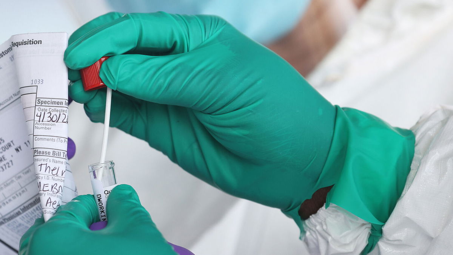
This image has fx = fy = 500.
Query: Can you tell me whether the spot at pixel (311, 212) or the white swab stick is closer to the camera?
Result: the white swab stick
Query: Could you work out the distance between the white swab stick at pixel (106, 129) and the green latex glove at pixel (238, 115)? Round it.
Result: about 8 centimetres
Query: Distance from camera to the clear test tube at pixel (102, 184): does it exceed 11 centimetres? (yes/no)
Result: yes
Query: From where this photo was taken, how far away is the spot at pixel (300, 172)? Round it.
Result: about 31 centimetres
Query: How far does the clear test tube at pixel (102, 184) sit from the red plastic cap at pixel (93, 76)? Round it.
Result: about 6 centimetres
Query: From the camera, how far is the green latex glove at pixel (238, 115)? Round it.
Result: about 29 centimetres
